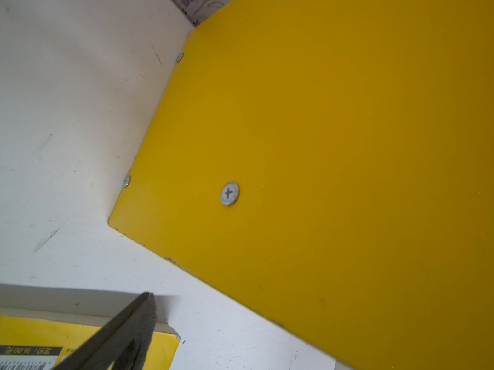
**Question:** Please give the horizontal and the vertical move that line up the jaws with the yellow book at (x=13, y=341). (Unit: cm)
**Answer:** 15.2 centimetres to the left / 5.3 centimetres down

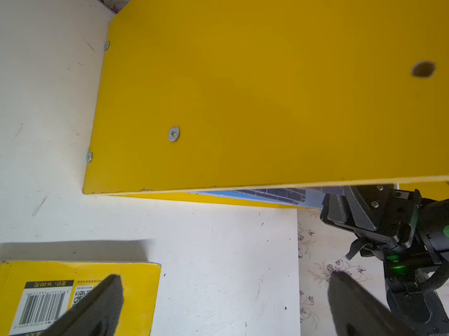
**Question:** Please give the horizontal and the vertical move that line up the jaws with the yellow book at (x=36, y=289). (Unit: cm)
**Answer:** 15.7 centimetres to the left / 7.9 centimetres down

